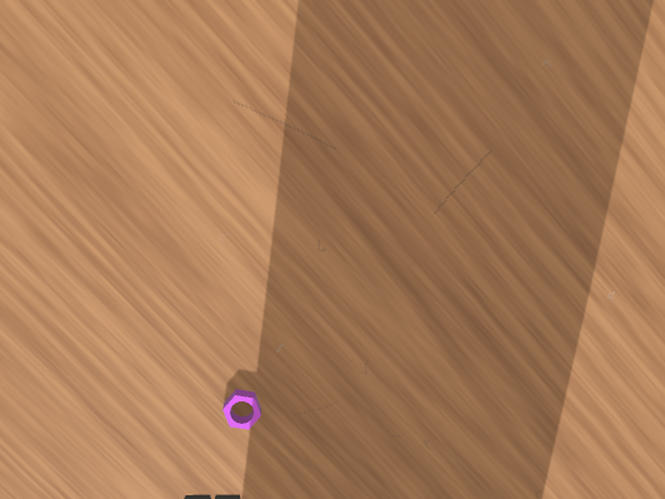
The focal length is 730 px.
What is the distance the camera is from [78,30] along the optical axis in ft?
0.63

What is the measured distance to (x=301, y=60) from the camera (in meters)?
0.20

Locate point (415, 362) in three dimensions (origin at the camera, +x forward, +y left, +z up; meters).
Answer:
(0.216, -0.024, -0.033)

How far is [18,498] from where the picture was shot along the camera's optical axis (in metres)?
0.21

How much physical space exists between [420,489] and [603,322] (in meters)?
0.07

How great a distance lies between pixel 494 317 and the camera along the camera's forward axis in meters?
0.21

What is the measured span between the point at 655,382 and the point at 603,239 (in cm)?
4.7

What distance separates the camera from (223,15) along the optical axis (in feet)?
0.64

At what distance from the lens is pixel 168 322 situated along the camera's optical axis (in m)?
0.21

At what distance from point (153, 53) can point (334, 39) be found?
0.160 ft

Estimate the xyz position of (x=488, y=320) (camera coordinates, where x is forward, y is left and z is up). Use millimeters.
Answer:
(215, -45, -21)

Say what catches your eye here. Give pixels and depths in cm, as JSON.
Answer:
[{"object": "nut", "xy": [241, 420], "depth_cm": 21.2}]

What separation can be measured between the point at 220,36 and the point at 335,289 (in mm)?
76

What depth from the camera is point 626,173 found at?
0.690 ft

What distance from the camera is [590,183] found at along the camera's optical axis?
210 mm
